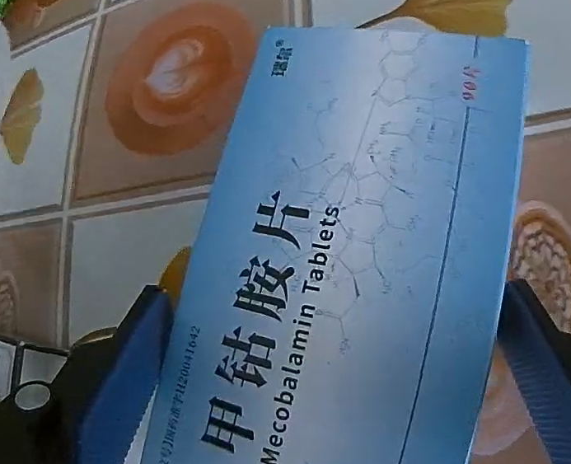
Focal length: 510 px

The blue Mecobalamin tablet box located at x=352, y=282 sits 9 cm from the camera.
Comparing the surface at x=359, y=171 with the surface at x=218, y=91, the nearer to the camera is the surface at x=359, y=171.
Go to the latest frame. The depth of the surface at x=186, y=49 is 18 cm.
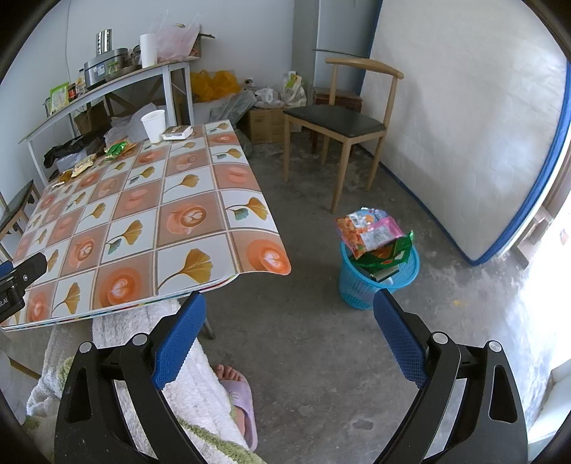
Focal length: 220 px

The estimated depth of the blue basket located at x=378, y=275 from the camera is 55 cm.
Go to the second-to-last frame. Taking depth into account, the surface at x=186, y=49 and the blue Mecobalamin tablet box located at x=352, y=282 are 12 cm apart.
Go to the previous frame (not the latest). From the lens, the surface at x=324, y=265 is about 10 cm away.
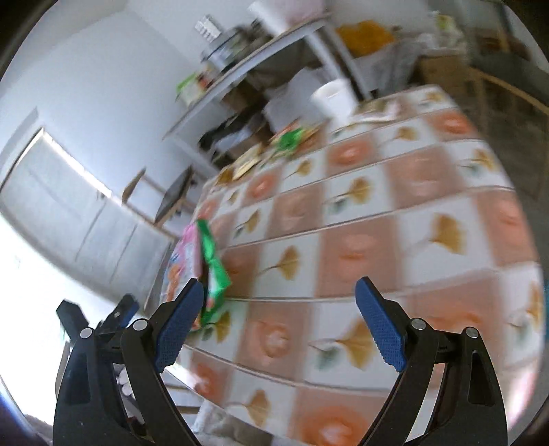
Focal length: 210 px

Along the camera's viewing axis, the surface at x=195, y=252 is 34 cm out.
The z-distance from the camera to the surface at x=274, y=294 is 26 cm.
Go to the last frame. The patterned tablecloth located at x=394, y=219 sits 22 cm from the camera.
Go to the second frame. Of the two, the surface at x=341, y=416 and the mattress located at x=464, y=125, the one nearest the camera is the surface at x=341, y=416.
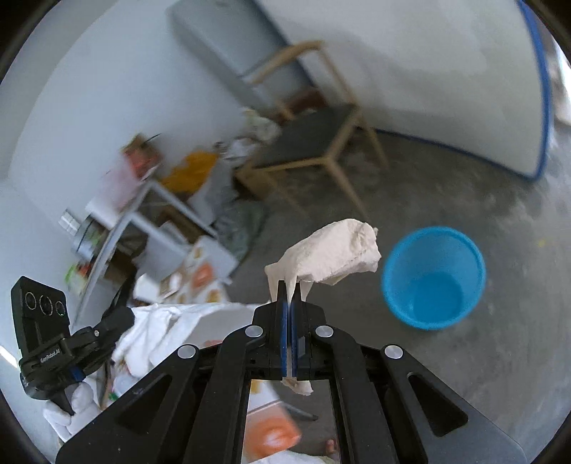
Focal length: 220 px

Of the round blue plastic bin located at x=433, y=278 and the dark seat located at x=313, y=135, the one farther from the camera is the dark seat.
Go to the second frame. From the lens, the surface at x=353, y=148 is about 141 cm away.
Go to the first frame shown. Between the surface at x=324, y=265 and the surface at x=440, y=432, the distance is 4 cm.
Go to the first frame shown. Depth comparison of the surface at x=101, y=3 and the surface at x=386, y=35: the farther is the surface at x=101, y=3.
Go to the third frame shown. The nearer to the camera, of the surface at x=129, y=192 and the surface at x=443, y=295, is the surface at x=443, y=295.
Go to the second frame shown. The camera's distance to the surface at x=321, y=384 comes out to 52 cm.
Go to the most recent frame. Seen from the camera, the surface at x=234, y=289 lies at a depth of 110 cm.
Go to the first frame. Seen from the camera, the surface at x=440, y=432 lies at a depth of 8 cm.
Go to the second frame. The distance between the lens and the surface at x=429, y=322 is 64 cm.
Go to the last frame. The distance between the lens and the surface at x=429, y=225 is 68 cm.
